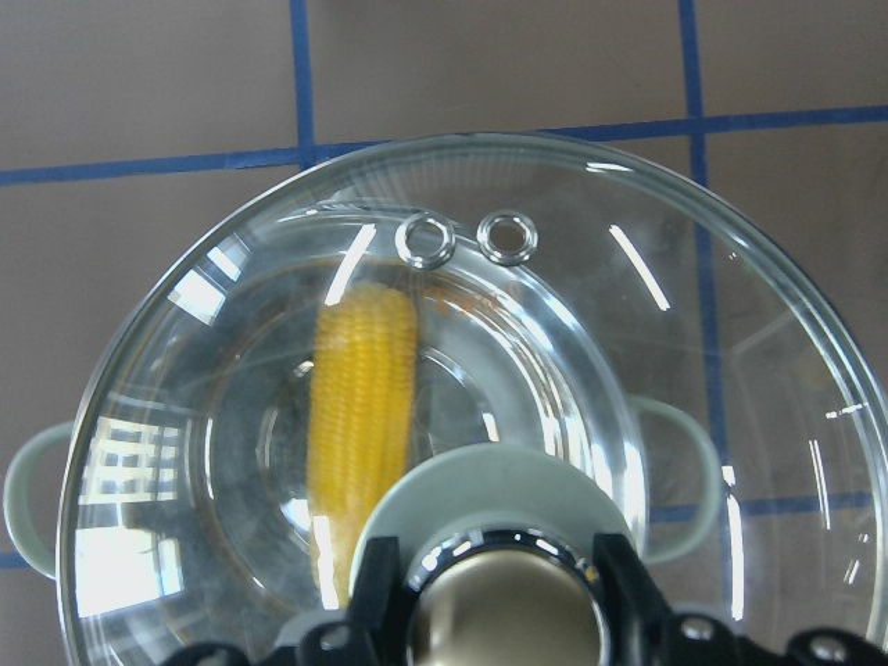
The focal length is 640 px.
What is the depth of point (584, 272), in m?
0.225
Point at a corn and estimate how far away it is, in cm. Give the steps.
Location: (365, 336)
Edges: (308, 442), (409, 449)
Size in the image = sqrt((409 - 308)^2 + (449 - 442)^2) = 101 px
Physical size: about 3.7 cm
Depth = focal length * physical size / size in the image = 640 * 3.7 / 101 = 23.4 cm
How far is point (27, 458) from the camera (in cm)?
29.4
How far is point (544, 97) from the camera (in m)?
0.400
